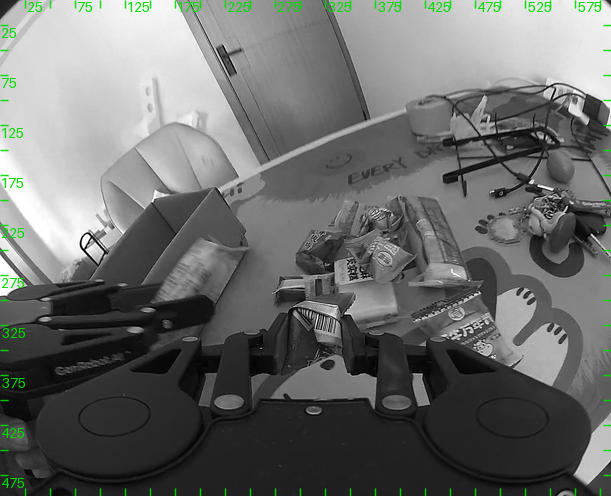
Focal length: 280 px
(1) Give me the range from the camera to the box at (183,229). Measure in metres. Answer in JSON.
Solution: {"estimate_m": 0.282}
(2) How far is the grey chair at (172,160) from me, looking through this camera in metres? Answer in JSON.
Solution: {"estimate_m": 0.911}
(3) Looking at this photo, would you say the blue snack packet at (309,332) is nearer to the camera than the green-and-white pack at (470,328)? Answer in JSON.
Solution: {"estimate": true}
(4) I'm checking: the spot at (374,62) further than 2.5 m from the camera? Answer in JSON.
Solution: {"estimate": false}
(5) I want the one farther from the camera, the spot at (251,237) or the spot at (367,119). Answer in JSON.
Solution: {"estimate": "spot at (367,119)"}
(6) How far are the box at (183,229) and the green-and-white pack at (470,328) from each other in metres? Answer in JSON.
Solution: {"estimate_m": 0.285}
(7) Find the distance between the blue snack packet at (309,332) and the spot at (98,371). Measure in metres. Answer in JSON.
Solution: {"estimate_m": 0.100}
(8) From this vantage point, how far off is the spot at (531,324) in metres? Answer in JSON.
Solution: {"estimate_m": 0.181}
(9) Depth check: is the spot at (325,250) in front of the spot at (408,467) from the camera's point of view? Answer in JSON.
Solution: {"estimate": false}
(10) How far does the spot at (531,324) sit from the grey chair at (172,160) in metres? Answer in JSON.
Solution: {"estimate_m": 1.081}
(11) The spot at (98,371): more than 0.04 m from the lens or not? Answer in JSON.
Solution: {"estimate": true}
